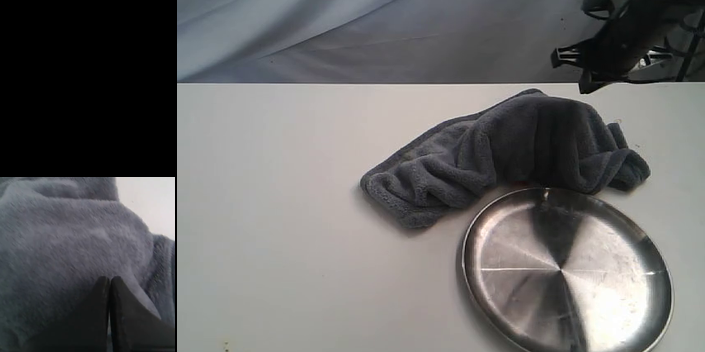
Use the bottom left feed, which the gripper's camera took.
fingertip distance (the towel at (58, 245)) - 5.6 centimetres
